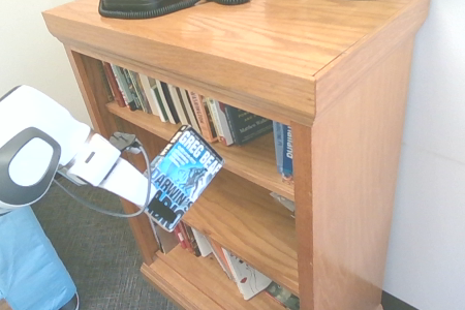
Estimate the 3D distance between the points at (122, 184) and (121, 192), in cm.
1.2
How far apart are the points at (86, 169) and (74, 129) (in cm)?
6.6
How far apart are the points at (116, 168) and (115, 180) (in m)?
0.018
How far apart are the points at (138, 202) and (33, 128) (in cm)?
18.5
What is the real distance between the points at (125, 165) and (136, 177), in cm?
2.4
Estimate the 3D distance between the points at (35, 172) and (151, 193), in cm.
16.9
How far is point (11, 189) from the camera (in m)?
0.536
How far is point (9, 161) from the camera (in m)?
0.536
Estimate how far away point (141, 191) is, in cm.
62.1
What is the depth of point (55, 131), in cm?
60.5
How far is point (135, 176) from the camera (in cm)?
61.8
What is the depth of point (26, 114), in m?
0.584
